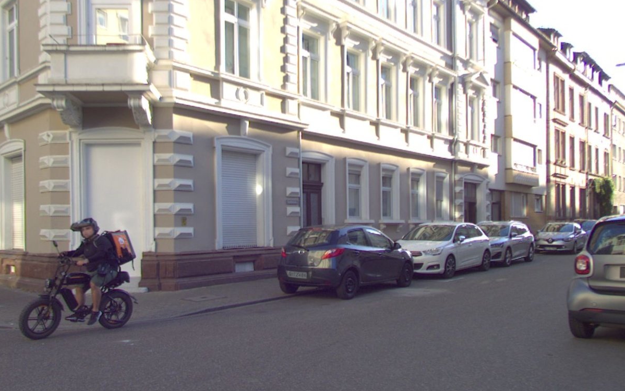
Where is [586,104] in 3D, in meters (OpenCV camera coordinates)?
(21.10, -6.79, 42.51)

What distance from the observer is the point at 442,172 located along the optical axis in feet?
74.4

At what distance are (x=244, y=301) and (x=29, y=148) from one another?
6570 millimetres

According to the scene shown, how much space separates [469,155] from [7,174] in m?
18.7

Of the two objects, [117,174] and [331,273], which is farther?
[117,174]

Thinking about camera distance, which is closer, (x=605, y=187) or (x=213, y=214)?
(x=213, y=214)

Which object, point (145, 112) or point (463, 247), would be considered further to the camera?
point (463, 247)

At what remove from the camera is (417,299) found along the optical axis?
33.8 feet

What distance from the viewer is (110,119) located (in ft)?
37.6

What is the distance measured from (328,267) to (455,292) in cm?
335

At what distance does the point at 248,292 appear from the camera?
11.7m

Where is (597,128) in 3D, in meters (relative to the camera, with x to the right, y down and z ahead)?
(23.48, -5.33, 45.49)

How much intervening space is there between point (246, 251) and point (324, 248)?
2.45 meters

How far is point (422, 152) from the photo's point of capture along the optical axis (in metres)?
20.9

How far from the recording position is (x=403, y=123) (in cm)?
2027

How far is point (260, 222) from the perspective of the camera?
45.3ft

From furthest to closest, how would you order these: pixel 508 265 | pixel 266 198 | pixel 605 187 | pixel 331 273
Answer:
1. pixel 605 187
2. pixel 508 265
3. pixel 266 198
4. pixel 331 273

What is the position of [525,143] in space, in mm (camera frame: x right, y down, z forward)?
(11787, -2770, 30150)

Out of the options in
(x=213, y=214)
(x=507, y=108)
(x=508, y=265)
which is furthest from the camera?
(x=507, y=108)

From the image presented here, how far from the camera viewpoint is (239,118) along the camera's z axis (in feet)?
43.0

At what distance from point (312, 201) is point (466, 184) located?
35.5ft

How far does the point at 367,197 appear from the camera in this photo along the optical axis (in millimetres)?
18086

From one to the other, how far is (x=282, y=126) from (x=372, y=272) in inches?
210
